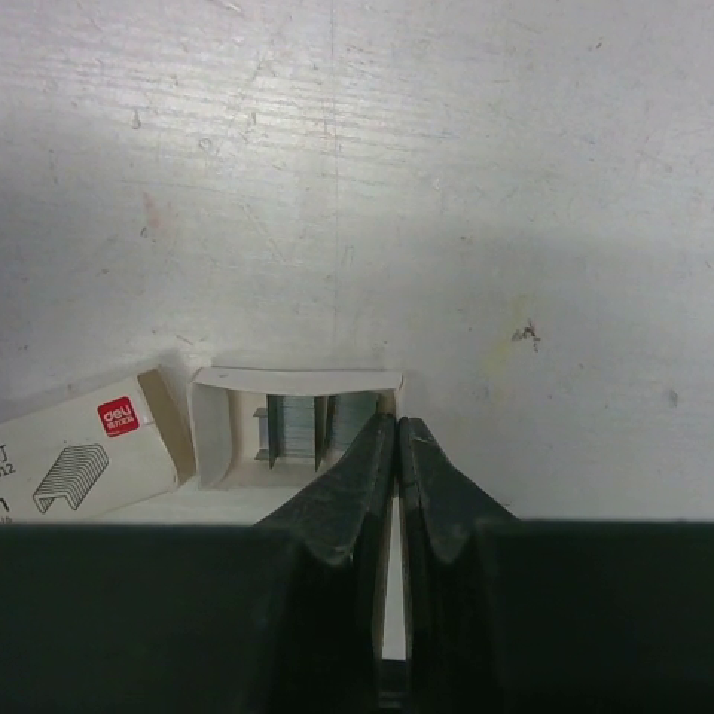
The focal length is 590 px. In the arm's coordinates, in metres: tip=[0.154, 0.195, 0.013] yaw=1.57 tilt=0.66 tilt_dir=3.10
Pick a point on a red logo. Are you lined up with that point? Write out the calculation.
Red logo: pixel (118, 415)
Where the gripper would land, going straight down: (395, 418)
Offset right in the picture ~ -0.068 m
Offset up in the picture ~ 0.005 m
Picture right, in the arm's axes = (cos(yaw), sin(yaw)) = (cos(1.57), sin(1.57)) = (0.001, 1.000)
Picture up, in the arm's axes = (-sin(yaw), cos(yaw)) = (-1.000, 0.001)
Move = offset right * picture right + offset up * picture up = -0.068 * (0.001, 1.000) + 0.005 * (-1.000, 0.001) = (-0.005, -0.068) m
New position = tip + move = (0.154, 0.195) + (-0.005, -0.068) = (0.149, 0.127) m
Length of the move = sqrt((-0.005)**2 + (-0.068)**2) = 0.068 m
Lined up (within 0.02 m)? 0.068 >= 0.02, so no
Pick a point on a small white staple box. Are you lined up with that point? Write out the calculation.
Small white staple box: pixel (91, 454)
Where the gripper would land, going straight down: (395, 418)
Offset right in the picture ~ -0.074 m
Offset up in the picture ~ -0.004 m
Picture right, in the arm's axes = (cos(yaw), sin(yaw)) = (cos(1.57), sin(1.57)) = (0.001, 1.000)
Picture up, in the arm's axes = (-sin(yaw), cos(yaw)) = (-1.000, 0.001)
Move = offset right * picture right + offset up * picture up = -0.074 * (0.001, 1.000) + (-0.004) * (-1.000, 0.001) = (0.004, -0.074) m
New position = tip + move = (0.154, 0.195) + (0.004, -0.074) = (0.158, 0.121) m
Length of the move = sqrt(0.004**2 + (-0.074)**2) = 0.074 m
Lined up (within 0.02 m)? 0.074 >= 0.02, so no
